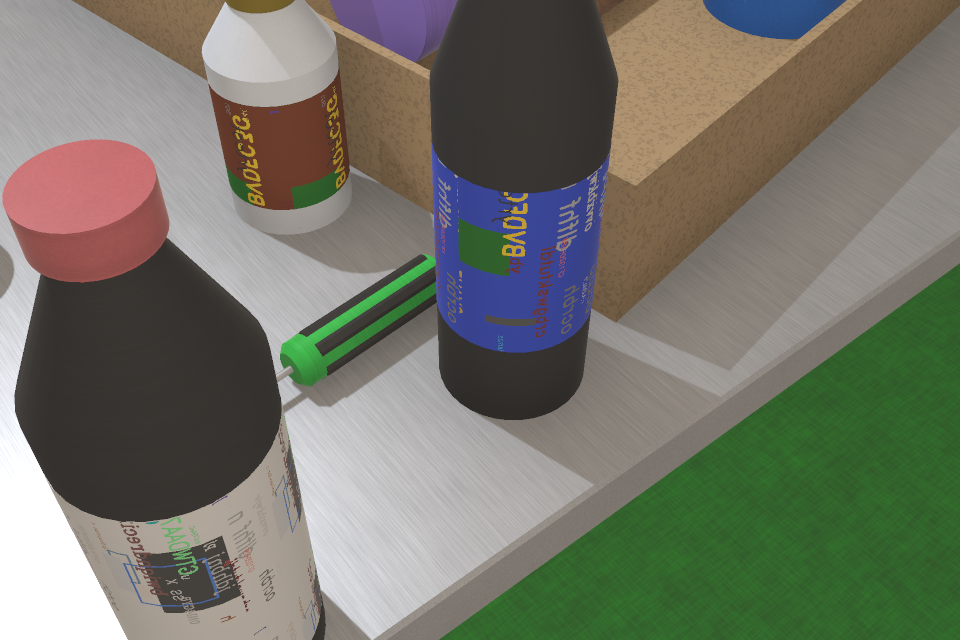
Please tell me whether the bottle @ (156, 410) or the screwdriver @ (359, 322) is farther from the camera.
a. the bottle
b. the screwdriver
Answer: b
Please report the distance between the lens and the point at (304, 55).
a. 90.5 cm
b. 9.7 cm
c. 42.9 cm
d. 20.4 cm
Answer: c
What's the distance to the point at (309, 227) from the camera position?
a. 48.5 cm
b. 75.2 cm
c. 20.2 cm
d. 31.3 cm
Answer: a
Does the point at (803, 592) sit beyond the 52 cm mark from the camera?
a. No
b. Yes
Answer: b
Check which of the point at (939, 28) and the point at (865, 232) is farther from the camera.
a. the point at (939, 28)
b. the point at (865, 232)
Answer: a
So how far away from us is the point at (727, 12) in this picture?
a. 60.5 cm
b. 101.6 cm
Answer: a
